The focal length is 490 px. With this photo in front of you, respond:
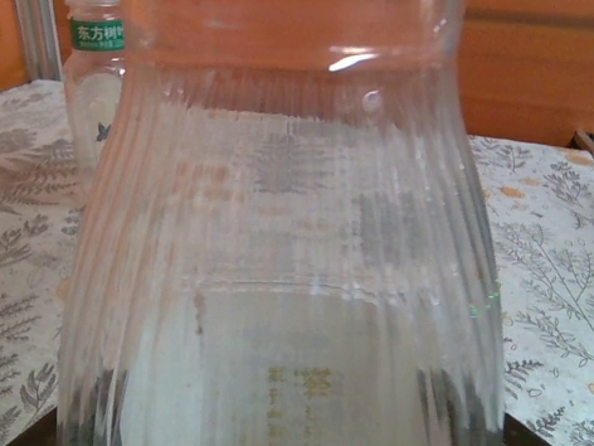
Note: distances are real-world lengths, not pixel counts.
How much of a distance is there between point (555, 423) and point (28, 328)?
0.266m

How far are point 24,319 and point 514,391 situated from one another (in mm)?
257

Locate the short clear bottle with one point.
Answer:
[290, 303]

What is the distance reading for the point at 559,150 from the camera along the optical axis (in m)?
0.559

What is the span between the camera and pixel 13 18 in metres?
0.658

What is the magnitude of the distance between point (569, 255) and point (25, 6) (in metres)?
0.720

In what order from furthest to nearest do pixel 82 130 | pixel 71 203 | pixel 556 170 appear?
pixel 556 170
pixel 71 203
pixel 82 130

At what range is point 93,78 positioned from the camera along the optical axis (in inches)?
12.66

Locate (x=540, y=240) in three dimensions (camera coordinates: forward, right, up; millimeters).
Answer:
(382, 184, -13)

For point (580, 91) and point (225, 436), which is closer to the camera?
point (225, 436)

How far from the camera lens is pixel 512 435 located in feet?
0.233

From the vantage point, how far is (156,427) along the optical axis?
0.205 feet

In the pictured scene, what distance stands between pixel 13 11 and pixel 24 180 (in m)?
0.401

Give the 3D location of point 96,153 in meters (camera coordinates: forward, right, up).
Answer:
(0.343, -0.144, 0.050)

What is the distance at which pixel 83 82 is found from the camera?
322 millimetres

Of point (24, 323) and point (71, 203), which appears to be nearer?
point (24, 323)

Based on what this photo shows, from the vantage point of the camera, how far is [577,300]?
318 millimetres

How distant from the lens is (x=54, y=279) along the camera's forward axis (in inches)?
11.42
